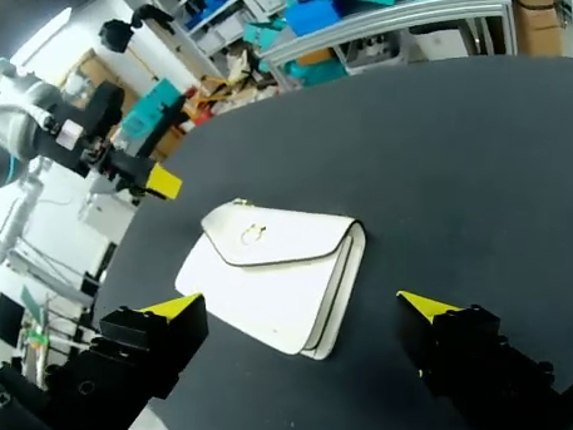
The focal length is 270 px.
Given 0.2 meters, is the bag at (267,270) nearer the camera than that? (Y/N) N
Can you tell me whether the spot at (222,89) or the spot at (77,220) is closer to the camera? spot at (77,220)
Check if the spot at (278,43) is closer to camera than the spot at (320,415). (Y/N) N
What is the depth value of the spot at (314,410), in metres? 0.202
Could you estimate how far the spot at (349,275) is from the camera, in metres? 0.249
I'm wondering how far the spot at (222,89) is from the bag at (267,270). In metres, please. 3.706
